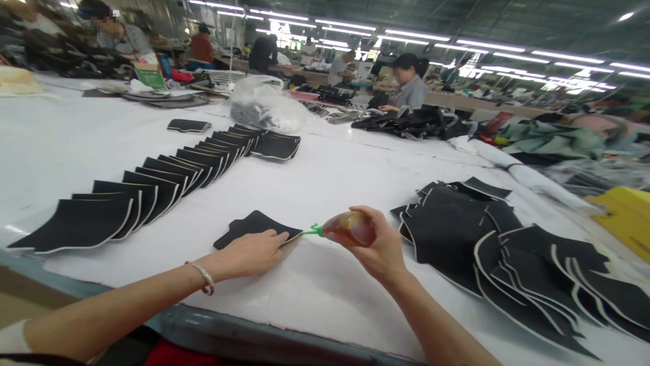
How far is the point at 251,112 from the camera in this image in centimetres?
83.6

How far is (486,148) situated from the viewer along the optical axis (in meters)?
1.155

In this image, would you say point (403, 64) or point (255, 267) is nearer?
point (255, 267)

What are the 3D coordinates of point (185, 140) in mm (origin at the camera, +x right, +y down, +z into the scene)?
(-419, -171, 560)

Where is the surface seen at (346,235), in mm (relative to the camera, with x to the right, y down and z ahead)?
(27, 94, 265)

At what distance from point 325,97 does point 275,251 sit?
183.4 cm

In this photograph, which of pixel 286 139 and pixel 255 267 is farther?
pixel 286 139

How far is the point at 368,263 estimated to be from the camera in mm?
259

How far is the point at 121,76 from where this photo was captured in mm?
1200

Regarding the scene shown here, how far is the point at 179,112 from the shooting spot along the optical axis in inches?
33.71

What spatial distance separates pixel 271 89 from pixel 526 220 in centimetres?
101.0

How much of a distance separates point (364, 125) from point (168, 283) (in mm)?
1163

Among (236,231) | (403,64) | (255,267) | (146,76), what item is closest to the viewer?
(255,267)

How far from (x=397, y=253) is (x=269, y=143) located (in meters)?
0.591

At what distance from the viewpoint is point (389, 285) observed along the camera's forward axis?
10.10 inches

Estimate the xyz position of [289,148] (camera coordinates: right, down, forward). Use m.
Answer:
(-0.127, -0.155, 0.691)

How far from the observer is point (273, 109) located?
32.69 inches

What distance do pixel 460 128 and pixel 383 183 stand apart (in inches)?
40.22

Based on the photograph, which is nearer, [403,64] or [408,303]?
[408,303]

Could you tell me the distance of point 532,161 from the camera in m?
1.302

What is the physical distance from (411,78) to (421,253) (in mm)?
1971

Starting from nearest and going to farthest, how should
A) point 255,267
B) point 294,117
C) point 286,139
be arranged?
point 255,267 → point 286,139 → point 294,117

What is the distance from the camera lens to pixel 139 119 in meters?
0.715
